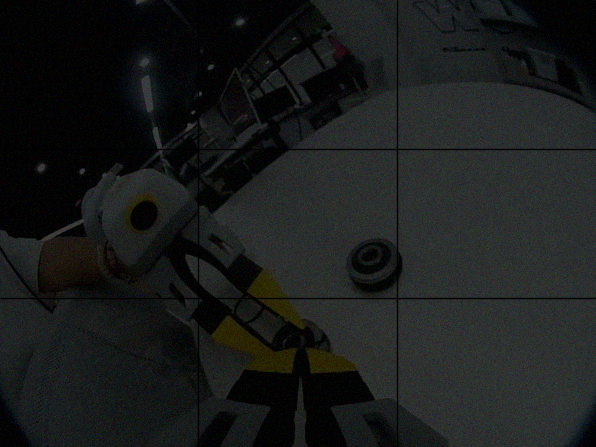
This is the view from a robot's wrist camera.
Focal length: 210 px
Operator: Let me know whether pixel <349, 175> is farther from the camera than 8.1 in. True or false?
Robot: True
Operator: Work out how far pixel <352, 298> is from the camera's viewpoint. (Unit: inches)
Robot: 6.1
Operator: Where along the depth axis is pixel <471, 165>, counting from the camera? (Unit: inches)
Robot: 7.5
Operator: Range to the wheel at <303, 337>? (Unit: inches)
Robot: 5.0
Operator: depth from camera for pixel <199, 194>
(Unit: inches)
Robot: 137.2
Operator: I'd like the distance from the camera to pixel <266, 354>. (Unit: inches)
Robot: 4.6
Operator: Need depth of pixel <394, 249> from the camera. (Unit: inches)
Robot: 5.7
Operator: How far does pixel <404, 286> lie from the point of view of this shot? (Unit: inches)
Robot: 5.4
